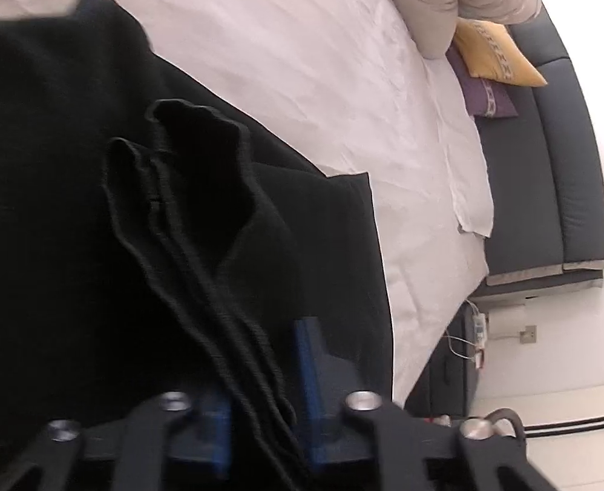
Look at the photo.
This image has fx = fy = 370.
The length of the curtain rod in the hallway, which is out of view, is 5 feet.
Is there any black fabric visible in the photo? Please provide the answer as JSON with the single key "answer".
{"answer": "yes"}

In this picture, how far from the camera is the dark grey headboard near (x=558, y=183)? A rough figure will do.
About 1.36 meters

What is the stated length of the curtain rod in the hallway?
The stated length of the curtain rod is 5 feet.

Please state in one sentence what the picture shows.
The picture shows black fabric lying on a bed with a pale sheet, with the dark fingers of a gripper in the foreground.

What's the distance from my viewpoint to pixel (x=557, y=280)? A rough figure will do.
About 1.40 meters

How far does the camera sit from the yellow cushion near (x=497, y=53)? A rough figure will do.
About 1.20 meters

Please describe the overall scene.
The scene is a bedroom viewed at a sideways angle, with a folded black cloth spread on a bed covered by a pale sheet. Cushions rest near a dark padded headboard, and a dark piece of furniture stands beside the bed against a light wall. Blurred parts of a gripper appear along the lower edge of the photo.

